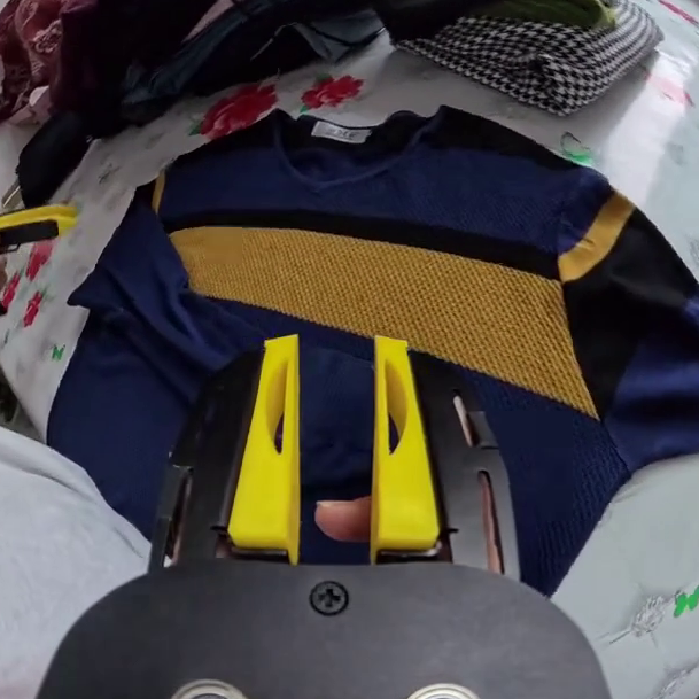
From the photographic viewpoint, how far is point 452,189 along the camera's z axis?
33.4 cm

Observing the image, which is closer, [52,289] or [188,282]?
[188,282]

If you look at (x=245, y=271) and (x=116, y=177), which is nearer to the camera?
(x=245, y=271)

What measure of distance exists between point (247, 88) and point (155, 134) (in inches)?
11.01

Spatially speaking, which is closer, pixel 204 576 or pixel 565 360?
pixel 204 576

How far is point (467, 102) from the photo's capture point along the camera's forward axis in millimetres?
378

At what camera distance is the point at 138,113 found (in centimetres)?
61.2

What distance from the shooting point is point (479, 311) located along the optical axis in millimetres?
296

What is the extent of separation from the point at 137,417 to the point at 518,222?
515 mm

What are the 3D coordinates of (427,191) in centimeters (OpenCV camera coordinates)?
(9.3, -18.1, 34.3)

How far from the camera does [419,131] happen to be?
0.360 m

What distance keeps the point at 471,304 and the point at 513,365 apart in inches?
2.74

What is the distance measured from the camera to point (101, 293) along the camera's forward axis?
1.421 ft

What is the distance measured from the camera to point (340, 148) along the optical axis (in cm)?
40.0

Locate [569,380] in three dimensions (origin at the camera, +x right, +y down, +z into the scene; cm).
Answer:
(20.0, 2.8, 25.6)

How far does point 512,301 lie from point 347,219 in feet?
0.674

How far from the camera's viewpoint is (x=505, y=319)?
0.286m

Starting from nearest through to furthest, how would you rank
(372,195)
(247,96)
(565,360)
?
(565,360) < (372,195) < (247,96)

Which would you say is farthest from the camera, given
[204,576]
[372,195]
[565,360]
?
[372,195]

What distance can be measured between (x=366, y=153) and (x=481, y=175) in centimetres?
15.4

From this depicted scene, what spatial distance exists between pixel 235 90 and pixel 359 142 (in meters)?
0.430

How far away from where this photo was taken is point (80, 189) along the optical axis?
0.678 m

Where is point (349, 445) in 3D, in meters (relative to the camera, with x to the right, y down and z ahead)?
(0.001, 0.084, 0.274)
